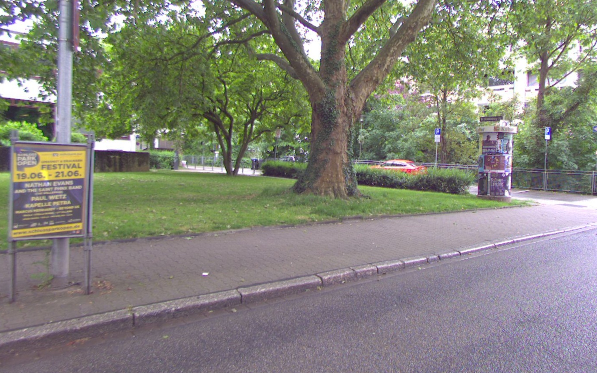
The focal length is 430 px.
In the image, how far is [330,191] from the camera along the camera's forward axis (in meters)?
12.0

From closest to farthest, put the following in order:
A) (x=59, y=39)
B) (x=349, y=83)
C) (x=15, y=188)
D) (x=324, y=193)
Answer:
(x=15, y=188), (x=59, y=39), (x=324, y=193), (x=349, y=83)

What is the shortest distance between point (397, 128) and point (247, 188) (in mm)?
21112

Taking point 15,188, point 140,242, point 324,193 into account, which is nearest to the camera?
point 15,188

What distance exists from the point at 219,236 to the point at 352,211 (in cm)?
383

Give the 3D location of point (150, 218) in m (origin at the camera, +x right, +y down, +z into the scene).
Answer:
(-2.83, 0.58, 8.46)

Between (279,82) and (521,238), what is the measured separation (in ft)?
62.8

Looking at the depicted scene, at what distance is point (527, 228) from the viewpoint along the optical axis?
10238 mm

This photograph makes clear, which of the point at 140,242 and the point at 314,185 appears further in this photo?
the point at 314,185

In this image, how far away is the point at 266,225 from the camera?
867cm

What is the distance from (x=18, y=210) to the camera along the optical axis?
4.31 m

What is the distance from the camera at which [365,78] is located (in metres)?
12.9

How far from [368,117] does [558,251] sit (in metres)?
28.0

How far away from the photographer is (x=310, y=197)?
1145cm

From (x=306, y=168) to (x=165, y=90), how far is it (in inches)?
322

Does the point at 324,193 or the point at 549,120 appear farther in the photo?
the point at 549,120

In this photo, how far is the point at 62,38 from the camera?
4640 millimetres

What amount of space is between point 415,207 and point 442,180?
9.80m

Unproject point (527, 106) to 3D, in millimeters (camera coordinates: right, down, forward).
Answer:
(18061, -6034, 33084)

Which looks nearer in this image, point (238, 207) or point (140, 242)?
point (140, 242)

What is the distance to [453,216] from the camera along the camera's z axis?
37.5 ft

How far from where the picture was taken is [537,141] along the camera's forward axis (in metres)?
24.6

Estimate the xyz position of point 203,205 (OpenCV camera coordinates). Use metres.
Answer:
(-2.28, 0.43, 10.58)
